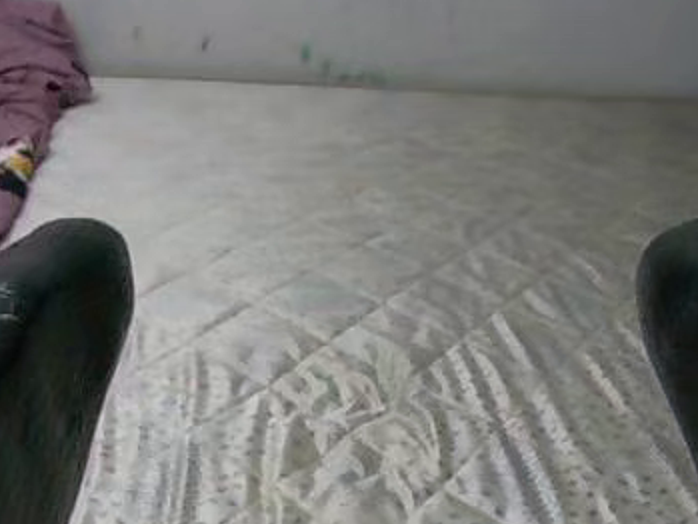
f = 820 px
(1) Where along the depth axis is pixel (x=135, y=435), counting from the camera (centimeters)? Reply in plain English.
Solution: Maybe 66.8 cm.
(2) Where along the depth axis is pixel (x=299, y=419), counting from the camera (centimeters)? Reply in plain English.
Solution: Maybe 70.5 cm.
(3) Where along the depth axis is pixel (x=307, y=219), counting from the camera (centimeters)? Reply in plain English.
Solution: Maybe 101.8 cm.
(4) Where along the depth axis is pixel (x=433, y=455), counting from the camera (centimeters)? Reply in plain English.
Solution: Maybe 68.2 cm.
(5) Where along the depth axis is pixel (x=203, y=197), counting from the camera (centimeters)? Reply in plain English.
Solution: Maybe 104.5 cm.
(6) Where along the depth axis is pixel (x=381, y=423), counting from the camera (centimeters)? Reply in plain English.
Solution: Maybe 71.0 cm.
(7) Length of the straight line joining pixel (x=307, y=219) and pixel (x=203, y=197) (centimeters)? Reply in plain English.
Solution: 14.1 cm
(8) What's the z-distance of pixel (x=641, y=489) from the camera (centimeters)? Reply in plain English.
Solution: 67.2 cm.
